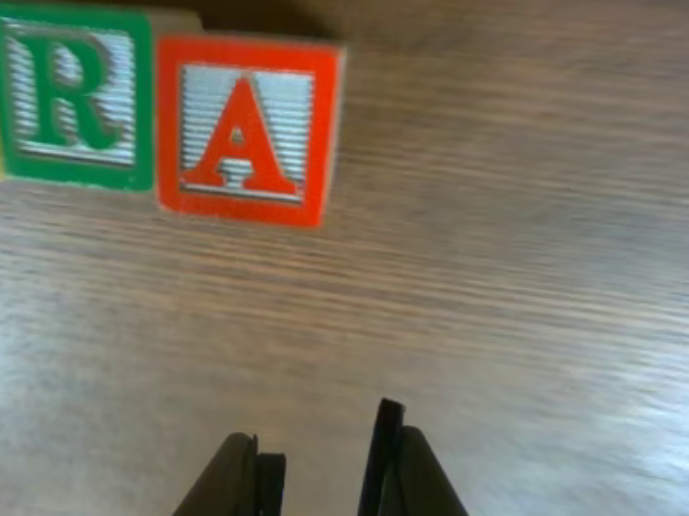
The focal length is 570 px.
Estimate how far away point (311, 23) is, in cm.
11.9
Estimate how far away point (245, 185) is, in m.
0.10
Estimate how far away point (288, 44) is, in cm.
9.5
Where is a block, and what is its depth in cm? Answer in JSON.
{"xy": [246, 88], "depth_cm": 9.6}
